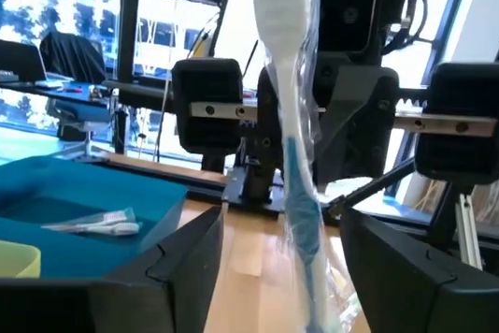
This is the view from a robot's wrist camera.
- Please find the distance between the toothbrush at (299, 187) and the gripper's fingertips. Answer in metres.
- It measures 0.019 metres.
